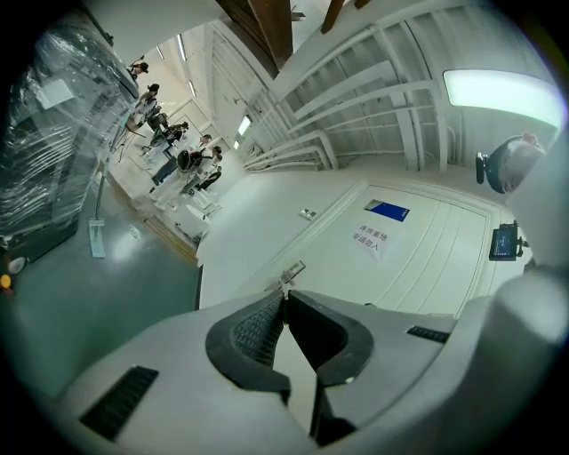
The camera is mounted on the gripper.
**Nearer to camera: the spot at (290,200), or the spot at (296,174)?**
The spot at (290,200)

**Nearer to camera: the spot at (299,171), or the spot at (202,196)?**
The spot at (299,171)

**Nearer to camera: the spot at (304,253), or the spot at (318,185)?**
The spot at (304,253)

**Need depth of the spot at (176,177) from the camera. Report lengths in m. Roughly is fine.**
2.1 m

